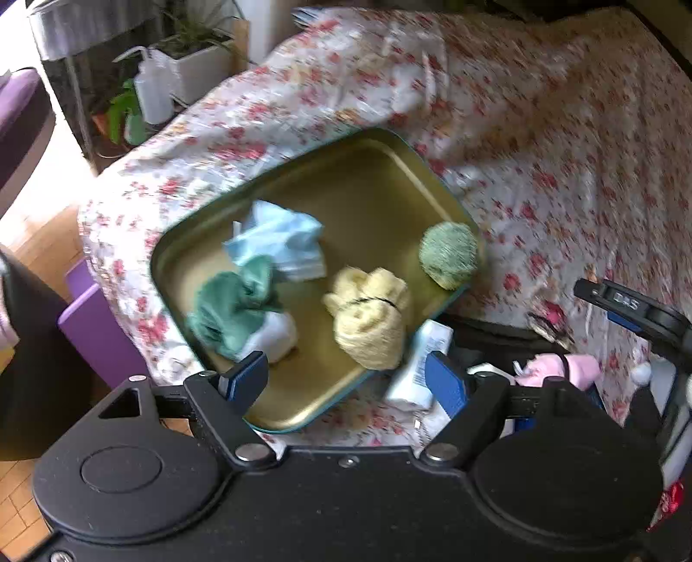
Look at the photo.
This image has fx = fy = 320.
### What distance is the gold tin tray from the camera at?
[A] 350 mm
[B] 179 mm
A

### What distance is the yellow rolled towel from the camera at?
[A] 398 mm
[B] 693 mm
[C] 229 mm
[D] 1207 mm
C

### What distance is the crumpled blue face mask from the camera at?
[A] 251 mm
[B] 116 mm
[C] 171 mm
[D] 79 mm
A

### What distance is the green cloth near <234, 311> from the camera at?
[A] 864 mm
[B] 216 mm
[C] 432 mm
B

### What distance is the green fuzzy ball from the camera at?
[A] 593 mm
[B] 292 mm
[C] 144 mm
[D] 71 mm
B

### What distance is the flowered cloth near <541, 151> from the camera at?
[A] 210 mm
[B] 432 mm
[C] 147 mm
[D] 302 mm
B

